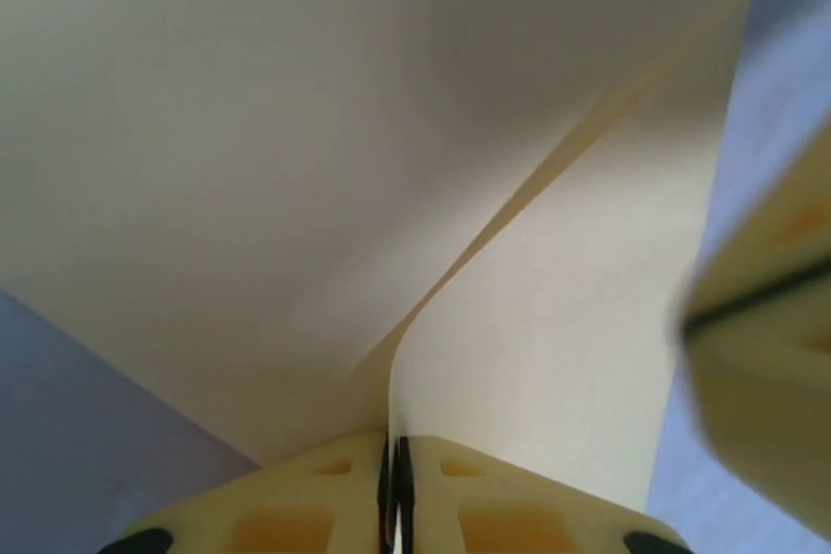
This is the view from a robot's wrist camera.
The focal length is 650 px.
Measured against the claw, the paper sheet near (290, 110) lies left.
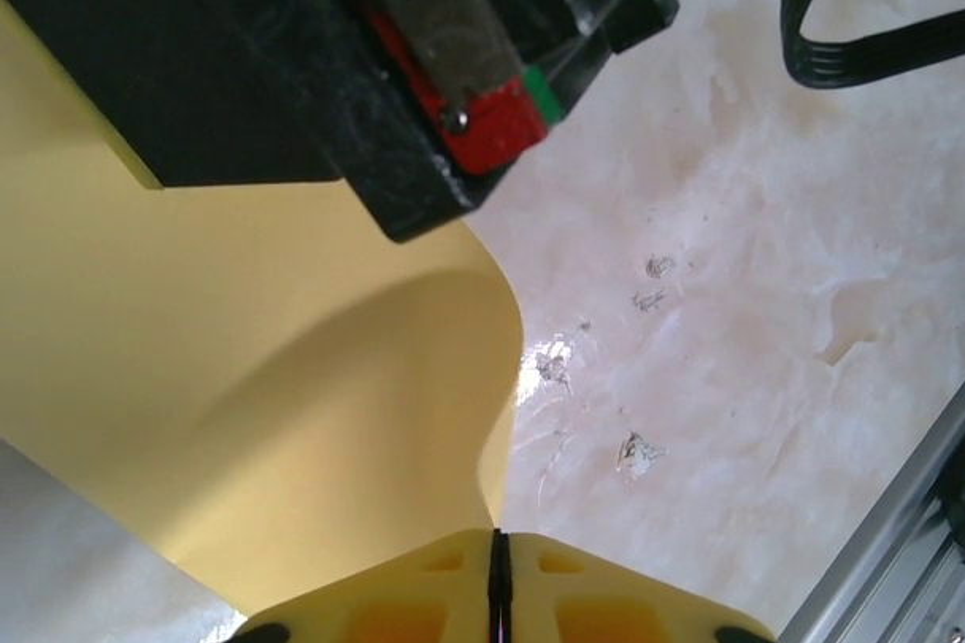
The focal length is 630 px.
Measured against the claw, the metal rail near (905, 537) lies right.
